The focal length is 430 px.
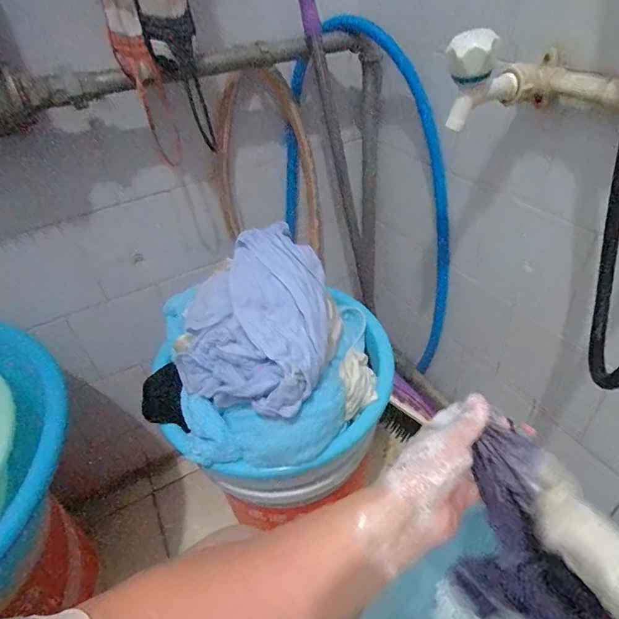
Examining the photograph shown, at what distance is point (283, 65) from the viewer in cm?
61.6

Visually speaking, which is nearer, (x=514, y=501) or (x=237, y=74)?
(x=514, y=501)

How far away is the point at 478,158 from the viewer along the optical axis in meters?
0.576

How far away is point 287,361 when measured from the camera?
0.465 metres

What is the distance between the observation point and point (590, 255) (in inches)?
19.58

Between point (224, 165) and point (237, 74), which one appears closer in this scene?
point (237, 74)

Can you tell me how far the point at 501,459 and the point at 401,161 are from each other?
55.3 cm

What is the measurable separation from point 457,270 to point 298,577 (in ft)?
1.779

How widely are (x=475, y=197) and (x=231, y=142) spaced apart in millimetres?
368

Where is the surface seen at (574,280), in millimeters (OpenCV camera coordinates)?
(323, -36, 526)

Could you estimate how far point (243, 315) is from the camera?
18.93 inches

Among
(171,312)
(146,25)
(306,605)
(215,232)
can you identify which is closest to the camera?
(306,605)

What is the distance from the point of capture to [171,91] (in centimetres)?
51.3

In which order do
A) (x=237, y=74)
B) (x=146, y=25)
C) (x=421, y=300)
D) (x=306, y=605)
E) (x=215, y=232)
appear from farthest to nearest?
(x=421, y=300) → (x=215, y=232) → (x=237, y=74) → (x=146, y=25) → (x=306, y=605)

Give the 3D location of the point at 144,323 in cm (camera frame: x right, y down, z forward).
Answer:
(-30.8, 2.6, 80.4)

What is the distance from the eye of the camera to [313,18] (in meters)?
0.576

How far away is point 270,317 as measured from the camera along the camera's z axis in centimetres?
47.1

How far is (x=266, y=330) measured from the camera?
0.466 meters

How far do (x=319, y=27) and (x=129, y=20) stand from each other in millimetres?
239

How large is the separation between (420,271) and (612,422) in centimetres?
41.8

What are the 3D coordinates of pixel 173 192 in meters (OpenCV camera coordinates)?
(-0.212, -0.183, 0.671)

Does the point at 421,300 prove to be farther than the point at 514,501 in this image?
Yes

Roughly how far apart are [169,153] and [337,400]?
1.299 feet
